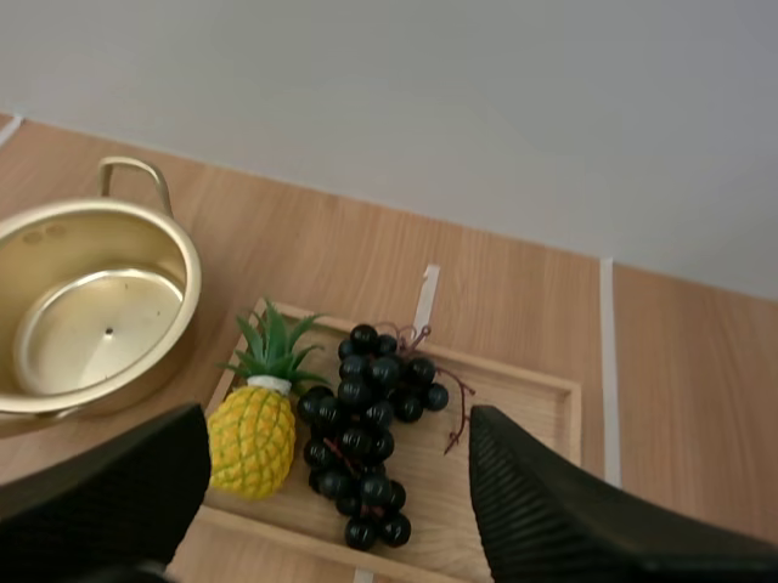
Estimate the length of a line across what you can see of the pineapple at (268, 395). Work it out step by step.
Actual size ≈ 10.6 cm
Endpoints: (240, 494), (287, 329)
Size in the image = √((287 − 240)² + (494 − 329)²) = 172 px
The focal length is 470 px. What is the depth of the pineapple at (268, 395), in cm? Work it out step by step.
Depth = focal length × actual size ÷ size in the image = 470 × 10.6 ÷ 172 = 29.0 cm
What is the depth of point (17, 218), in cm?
33.3
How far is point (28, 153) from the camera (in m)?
0.462
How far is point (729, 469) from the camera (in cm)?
36.1
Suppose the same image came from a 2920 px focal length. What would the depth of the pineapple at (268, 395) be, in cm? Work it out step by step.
Depth = focal length × actual size ÷ size in the image = 2920 × 10.6 ÷ 172 = 180.0 cm
